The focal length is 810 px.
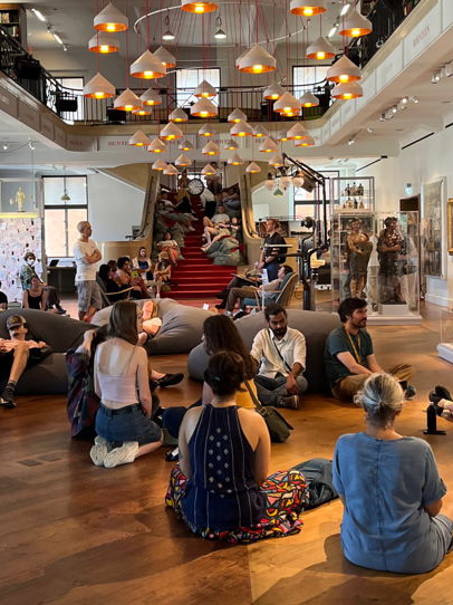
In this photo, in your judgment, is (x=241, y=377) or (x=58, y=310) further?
(x=58, y=310)

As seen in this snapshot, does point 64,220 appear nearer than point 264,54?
No

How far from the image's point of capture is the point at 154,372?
339 inches

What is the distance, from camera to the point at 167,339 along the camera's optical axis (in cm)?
1043

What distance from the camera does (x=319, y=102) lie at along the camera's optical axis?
2304 centimetres

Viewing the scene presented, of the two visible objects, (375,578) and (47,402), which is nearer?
(375,578)

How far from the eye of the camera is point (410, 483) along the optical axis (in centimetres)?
360

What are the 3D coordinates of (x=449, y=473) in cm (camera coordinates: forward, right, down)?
(532, 141, 108)

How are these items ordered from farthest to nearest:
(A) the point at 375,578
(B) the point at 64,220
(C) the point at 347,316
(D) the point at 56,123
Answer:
1. (B) the point at 64,220
2. (D) the point at 56,123
3. (C) the point at 347,316
4. (A) the point at 375,578

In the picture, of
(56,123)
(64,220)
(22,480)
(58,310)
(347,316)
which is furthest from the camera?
(64,220)

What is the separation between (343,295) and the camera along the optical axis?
14.3 m

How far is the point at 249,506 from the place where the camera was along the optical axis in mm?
4220

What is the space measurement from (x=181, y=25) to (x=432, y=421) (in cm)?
1981

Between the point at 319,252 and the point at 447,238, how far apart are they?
9.14ft

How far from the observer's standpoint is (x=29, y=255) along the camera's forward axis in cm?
1480

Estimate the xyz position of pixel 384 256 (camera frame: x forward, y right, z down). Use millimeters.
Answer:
(13852, 2665, -793)

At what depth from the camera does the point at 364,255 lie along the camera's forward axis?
45.2 ft

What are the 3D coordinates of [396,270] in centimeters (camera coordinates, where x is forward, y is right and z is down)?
(1395, 289, -55)

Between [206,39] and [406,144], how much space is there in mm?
8627

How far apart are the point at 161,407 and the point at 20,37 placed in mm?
15658

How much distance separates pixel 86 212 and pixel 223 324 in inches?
929

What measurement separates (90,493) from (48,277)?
46.7 ft

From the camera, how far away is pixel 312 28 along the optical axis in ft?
79.1
